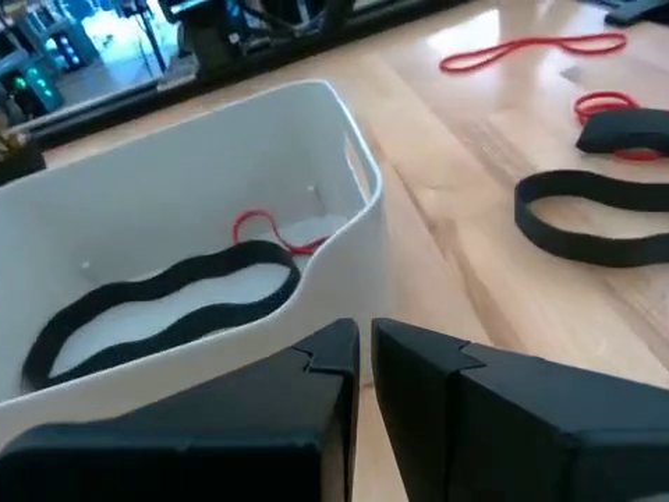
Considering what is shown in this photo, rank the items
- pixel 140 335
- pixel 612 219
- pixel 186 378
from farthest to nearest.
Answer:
1. pixel 140 335
2. pixel 612 219
3. pixel 186 378

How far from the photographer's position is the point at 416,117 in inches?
13.43

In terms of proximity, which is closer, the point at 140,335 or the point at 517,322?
the point at 517,322

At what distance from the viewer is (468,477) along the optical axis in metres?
0.052

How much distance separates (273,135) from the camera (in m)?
0.242

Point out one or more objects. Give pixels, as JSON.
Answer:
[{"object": "black rubber band", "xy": [169, 301]}]

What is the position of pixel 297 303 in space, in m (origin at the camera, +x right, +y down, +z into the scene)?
(-0.011, 0.016, 0.138)

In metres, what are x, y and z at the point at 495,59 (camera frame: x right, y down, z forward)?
(0.134, -0.160, 0.383)

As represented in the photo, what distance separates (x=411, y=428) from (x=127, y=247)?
0.767 feet

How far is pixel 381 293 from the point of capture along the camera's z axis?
160 millimetres

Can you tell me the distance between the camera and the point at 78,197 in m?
0.241

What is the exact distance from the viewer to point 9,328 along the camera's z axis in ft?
0.712

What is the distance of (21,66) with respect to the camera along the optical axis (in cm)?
382.5

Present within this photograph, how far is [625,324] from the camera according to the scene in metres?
0.171

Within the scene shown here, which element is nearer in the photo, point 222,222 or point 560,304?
point 560,304

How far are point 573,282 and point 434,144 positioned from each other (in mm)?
146

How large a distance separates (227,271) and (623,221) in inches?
7.87

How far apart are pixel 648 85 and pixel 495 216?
0.499 ft
